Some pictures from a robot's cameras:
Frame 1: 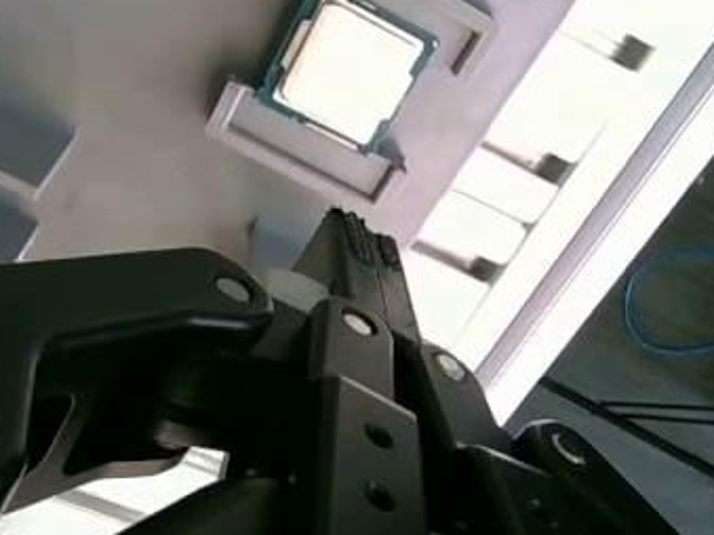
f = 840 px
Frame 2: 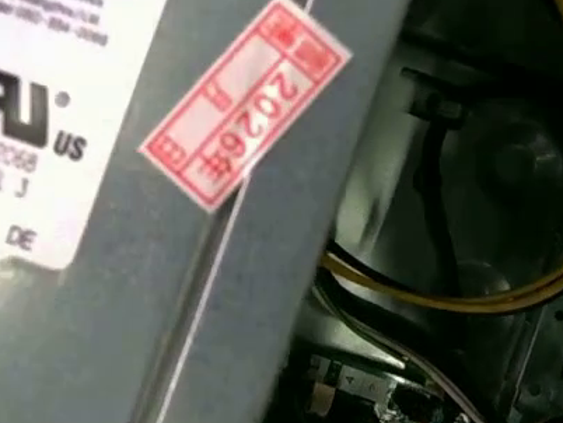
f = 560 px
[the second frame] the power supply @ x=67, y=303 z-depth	3.8 centimetres
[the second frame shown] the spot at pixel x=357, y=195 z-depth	19.4 centimetres
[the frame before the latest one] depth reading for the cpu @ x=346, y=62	22.9 centimetres
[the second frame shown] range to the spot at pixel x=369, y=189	19.4 centimetres
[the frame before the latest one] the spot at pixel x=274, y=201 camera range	26.1 centimetres
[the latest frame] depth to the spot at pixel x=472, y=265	19.9 centimetres
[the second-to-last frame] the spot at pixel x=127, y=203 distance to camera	25.8 centimetres
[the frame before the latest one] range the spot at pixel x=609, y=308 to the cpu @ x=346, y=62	115.8 centimetres
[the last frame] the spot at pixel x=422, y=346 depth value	18.4 centimetres
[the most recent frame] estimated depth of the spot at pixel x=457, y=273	19.6 centimetres
